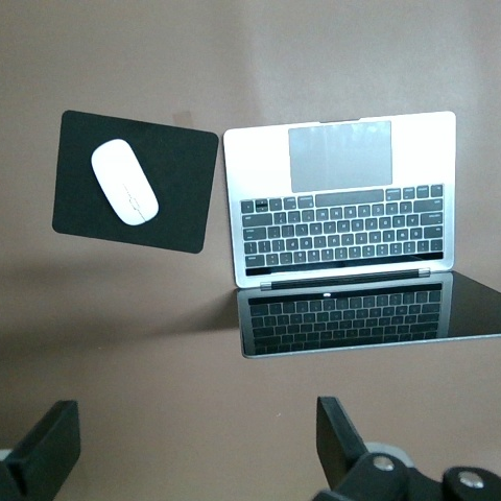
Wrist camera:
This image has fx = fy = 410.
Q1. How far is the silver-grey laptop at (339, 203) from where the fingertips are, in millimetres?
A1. 428 millimetres

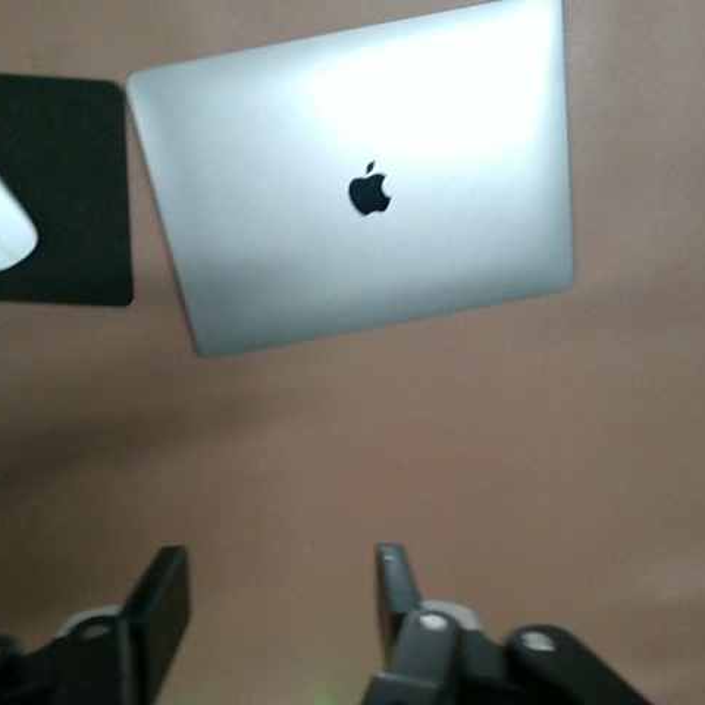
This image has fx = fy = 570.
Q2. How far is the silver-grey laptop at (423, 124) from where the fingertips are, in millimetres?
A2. 347 millimetres

